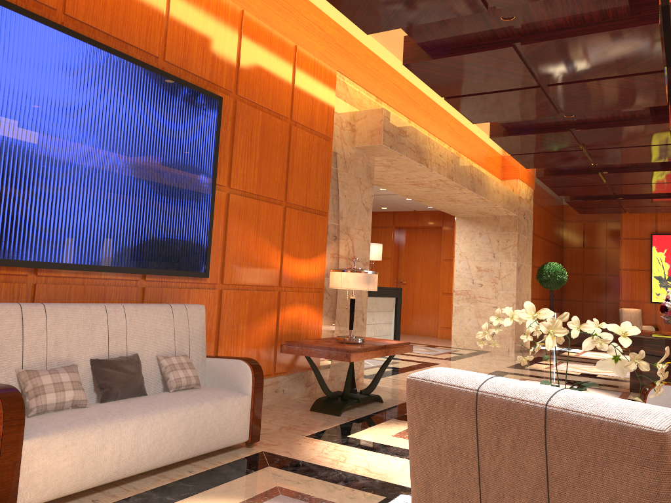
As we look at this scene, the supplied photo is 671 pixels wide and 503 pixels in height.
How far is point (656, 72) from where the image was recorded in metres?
5.46

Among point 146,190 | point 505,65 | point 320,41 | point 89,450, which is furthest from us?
point 320,41

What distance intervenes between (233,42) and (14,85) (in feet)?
6.68

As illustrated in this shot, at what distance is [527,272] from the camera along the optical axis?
40.9ft

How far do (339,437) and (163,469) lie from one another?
1.40 meters

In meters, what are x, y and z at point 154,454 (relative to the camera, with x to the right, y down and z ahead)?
(-0.99, 1.24, 3.18)

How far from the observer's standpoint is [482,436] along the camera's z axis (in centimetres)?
112

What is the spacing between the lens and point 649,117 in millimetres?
7051

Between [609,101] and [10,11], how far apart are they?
568 cm

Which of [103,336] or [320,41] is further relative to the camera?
[320,41]

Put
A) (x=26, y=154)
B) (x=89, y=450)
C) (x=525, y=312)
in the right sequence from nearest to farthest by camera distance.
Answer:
(x=525, y=312) < (x=89, y=450) < (x=26, y=154)

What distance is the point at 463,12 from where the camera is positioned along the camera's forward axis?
4481 millimetres

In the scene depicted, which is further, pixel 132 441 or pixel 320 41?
pixel 320 41

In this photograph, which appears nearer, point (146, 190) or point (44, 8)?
point (44, 8)

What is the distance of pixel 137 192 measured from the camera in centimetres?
395

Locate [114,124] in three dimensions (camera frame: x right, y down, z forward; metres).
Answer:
(-1.44, -0.68, 3.79)

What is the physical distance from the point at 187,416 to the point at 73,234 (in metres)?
1.30

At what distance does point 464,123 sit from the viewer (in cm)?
1004

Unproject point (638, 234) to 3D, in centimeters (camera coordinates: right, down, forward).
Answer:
(773, 17, 1481)

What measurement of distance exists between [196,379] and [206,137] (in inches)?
72.7

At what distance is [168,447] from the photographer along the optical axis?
326 cm

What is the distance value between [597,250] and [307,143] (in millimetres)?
14108

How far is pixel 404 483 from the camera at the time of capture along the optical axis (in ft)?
11.1
